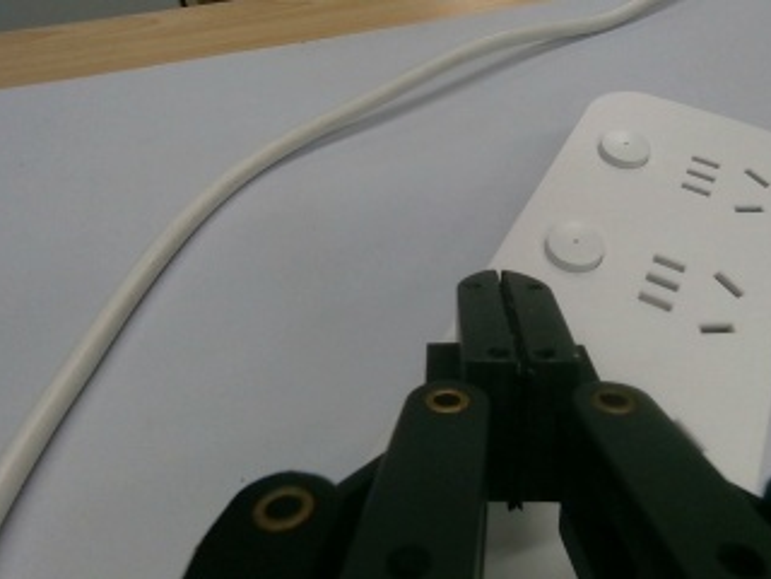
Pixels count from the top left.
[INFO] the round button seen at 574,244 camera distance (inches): 5
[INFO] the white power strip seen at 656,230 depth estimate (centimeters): 13
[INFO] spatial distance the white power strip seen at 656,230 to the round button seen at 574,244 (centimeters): 2
